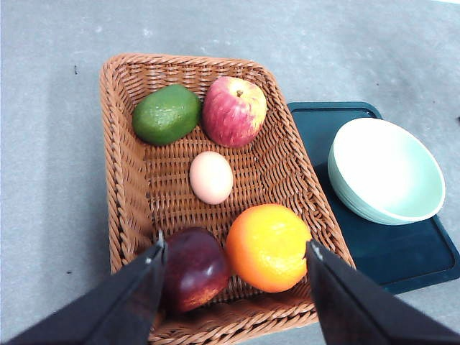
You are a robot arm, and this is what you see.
If you stuck a marker halfway between the orange near <266, 246> and the green avocado, which side of the marker would the orange near <266, 246> be on, right or left? -> right
If the arm on the image's right takes whichever of the two is further right, which does it take, the orange near <266, 246> or the green avocado? -> the orange
